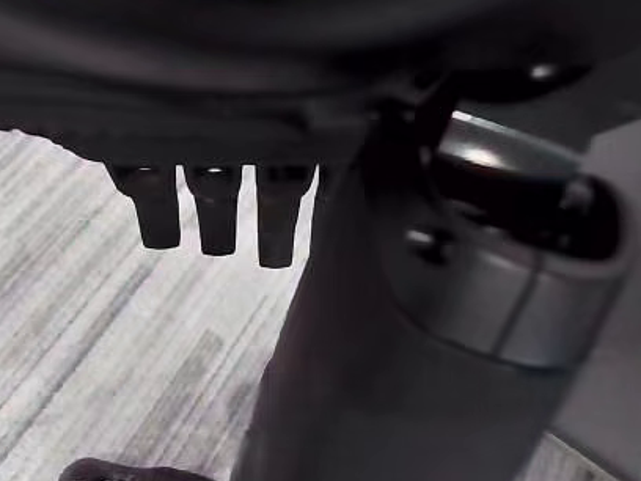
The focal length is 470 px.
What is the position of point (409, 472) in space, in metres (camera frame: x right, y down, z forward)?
(0.013, 0.033, 0.068)

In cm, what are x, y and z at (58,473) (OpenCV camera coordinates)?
(-30.0, 26.8, 50.0)

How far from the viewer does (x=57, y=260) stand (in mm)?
562

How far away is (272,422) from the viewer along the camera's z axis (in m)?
0.08

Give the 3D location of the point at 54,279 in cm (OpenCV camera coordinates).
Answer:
(-33.4, 4.8, 55.5)

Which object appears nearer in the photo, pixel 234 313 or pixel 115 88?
pixel 115 88

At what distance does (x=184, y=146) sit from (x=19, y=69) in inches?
1.00

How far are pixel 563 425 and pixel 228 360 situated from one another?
0.38 meters

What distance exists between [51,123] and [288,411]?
2.22 inches

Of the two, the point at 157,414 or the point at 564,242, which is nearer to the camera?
the point at 564,242

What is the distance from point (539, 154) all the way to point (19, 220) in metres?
0.65

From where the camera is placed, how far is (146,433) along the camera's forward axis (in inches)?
21.22

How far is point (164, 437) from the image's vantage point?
0.54 m

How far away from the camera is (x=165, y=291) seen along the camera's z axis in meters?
0.59

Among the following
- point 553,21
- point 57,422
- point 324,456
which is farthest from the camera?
point 57,422

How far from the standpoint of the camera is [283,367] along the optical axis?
0.08m

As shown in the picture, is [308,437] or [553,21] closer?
[553,21]

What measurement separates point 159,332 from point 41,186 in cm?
24.7

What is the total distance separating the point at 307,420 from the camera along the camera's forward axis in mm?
73

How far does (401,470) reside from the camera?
0.225 ft

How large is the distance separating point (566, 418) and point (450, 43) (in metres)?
0.35

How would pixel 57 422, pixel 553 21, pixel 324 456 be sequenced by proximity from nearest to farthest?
pixel 553 21, pixel 324 456, pixel 57 422

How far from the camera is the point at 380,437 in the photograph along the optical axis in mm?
67
